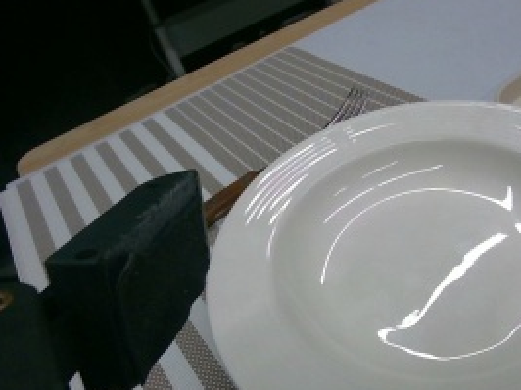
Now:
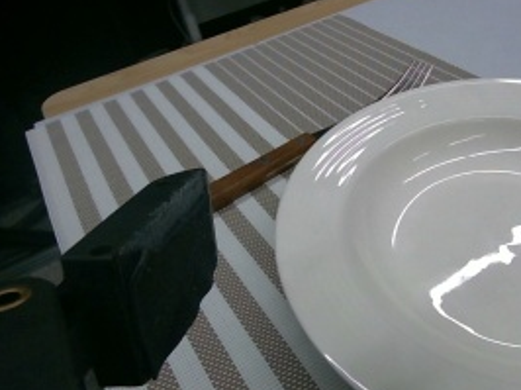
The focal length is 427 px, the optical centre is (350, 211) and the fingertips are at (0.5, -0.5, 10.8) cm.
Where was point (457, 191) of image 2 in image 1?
[391, 213]
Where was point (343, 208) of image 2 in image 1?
[274, 246]
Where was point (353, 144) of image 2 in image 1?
[289, 178]
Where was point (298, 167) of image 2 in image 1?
[232, 211]
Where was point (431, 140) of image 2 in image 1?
[364, 166]
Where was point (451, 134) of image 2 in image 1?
[382, 159]
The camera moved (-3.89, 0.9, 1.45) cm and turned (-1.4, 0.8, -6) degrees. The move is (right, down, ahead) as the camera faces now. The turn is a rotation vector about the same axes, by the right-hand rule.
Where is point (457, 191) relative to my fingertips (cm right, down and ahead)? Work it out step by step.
In image 1: (391, 213)
Lens distortion: small
Without the rotation = (391, 213) rotated by (1.4, -0.8, 6) degrees = (385, 207)
Disparity in x = 385 - 457 = -72 px
Pixels from centre = 385 - 350 = 35 px
Depth = (focal length · move right - pixels from centre · move ahead) / disparity = (427 · (-3.89) - 35 · 1.45) / (-72) = (-1661.03 - 50.75) / (-72) = -1711.78 / (-72) = 23.8 cm
Right of the camera = (x - centre x) · depth / focal length = (457 - 350) · 23.8 / 427 = 6.0 cm
Down from the camera = (y - centre y) · depth / focal length = (191 - 211) · 23.8 / 427 = -1.1 cm
From the fingertips = (right, down, depth) - fingertips = (6.0, -1.1, 23.8) - (0.5, -0.5, 10.8) = (5.5, -0.6, 13.0) cm
If I closed now, would that point be between the fingertips? no
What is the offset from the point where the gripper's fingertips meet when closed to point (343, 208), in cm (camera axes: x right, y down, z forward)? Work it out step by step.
In image 1: (274, 246)
Lens distortion: small
Without the rotation = (274, 246) rotated by (1.4, -0.8, 6) degrees = (265, 227)
Disparity in x = 265 - 343 = -78 px
Pixels from centre = 265 - 350 = -85 px
Depth = (focal length · move right - pixels from centre · move ahead) / disparity = (427 · (-3.89) - (-85) · 1.45) / (-78) = (-1661.03 - (-123.25)) / (-78) = -1537.78 / (-78) = 19.7 cm
Right of the camera = (x - centre x) · depth / focal length = (343 - 350) · 19.7 / 427 = -0.3 cm
Down from the camera = (y - centre y) · depth / focal length = (208 - 211) · 19.7 / 427 = -0.1 cm
From the fingertips = (right, down, depth) - fingertips = (-0.3, -0.1, 19.7) - (0.5, -0.5, 10.8) = (-0.8, 0.4, 8.9) cm
If I closed now, would that point be between the fingertips? no
